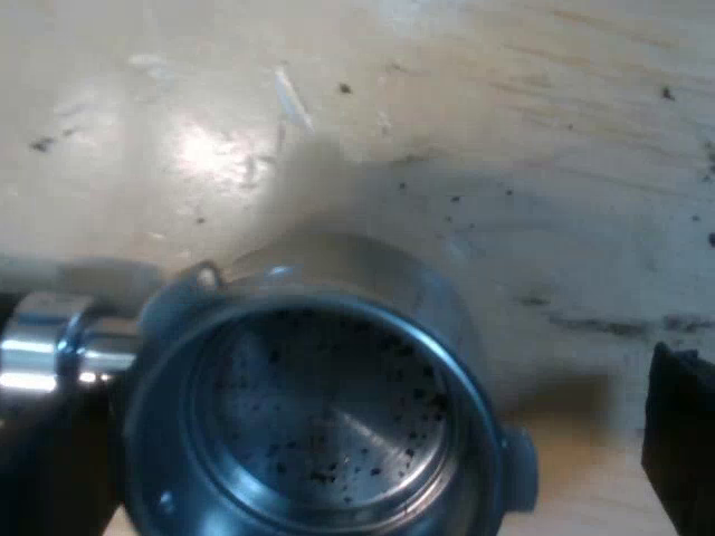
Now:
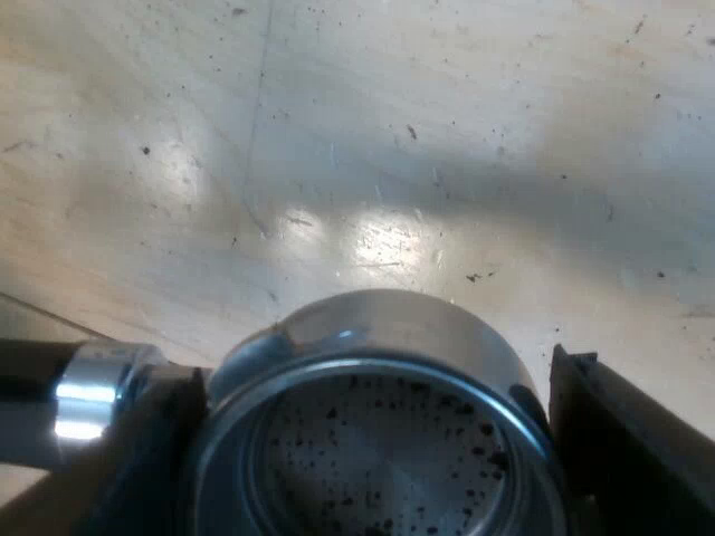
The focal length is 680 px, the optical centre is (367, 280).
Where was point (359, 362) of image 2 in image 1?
moved
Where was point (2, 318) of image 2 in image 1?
out of view
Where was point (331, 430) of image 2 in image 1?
moved
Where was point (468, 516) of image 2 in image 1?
moved
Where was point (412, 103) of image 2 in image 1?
out of view
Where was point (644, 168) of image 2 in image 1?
out of view
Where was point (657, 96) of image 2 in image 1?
out of view
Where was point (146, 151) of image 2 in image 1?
out of view
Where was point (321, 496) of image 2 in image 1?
moved
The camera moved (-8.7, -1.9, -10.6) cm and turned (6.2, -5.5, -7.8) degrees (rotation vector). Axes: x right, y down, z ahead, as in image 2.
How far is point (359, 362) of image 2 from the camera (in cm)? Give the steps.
Same point in image 1: it moved, so can't triangulate
Depth: about 10.0 cm
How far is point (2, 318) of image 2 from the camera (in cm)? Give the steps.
Same point in image 1: out of view, so can't triangulate
Depth: about 31.9 cm
